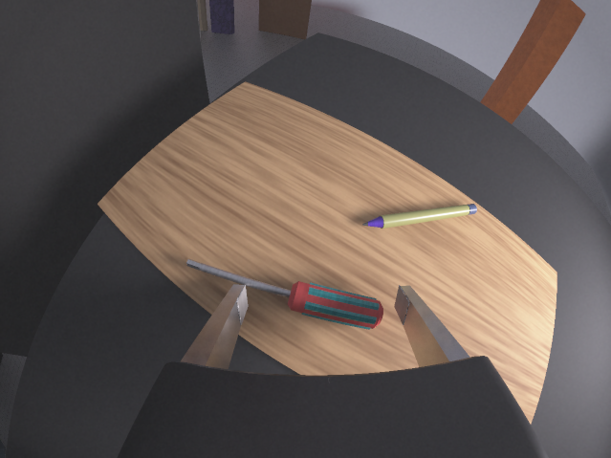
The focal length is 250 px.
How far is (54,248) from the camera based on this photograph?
0.354 metres

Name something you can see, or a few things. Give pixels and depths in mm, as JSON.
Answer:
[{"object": "screwdriver", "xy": [313, 299], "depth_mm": 140}, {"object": "pen", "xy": [421, 216], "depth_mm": 188}]

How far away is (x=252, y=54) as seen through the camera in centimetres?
185.7

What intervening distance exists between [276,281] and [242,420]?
114mm

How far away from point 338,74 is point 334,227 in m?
0.245

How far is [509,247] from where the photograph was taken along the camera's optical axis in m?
0.200

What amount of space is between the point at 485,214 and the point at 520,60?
2.279m

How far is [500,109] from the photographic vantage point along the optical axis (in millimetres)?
1527

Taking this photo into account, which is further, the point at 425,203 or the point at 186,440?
the point at 425,203

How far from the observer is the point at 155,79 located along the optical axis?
44.5cm

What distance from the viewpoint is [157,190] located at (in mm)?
183

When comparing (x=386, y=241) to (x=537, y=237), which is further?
(x=537, y=237)

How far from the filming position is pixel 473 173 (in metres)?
0.243

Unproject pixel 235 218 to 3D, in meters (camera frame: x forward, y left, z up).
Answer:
(0.180, 0.052, 0.008)

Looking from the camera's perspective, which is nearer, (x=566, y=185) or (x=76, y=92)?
(x=76, y=92)

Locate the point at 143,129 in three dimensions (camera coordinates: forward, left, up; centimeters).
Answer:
(49.8, 40.5, 24.9)

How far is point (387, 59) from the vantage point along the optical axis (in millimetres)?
356

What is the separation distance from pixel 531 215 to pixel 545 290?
0.336 ft
